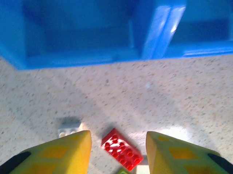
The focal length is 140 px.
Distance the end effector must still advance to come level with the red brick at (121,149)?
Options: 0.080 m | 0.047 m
0.080 m
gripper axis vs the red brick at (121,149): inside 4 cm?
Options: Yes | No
No
